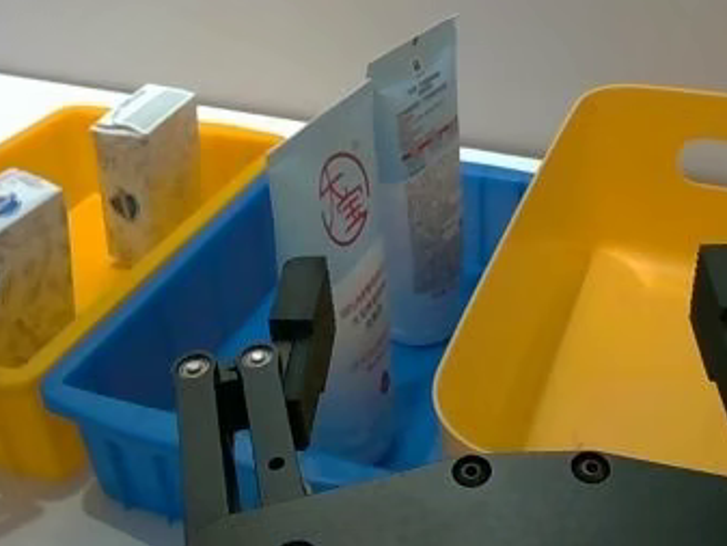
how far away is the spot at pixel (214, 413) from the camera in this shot The spot at pixel (214, 413) is at a depth of 15 cm.
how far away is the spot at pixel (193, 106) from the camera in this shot The spot at pixel (193, 106) is at a depth of 50 cm.
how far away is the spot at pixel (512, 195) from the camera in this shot The spot at pixel (512, 195) is at a depth of 48 cm.
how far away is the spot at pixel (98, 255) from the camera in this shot The spot at pixel (98, 255) is at a depth of 55 cm.
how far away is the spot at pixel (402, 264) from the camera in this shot The spot at pixel (402, 264) is at a depth of 42 cm.
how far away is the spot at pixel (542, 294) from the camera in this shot The spot at pixel (542, 294) is at a depth of 41 cm.
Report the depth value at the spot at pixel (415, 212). The camera is separated from the spot at pixel (415, 212) by 41 cm.
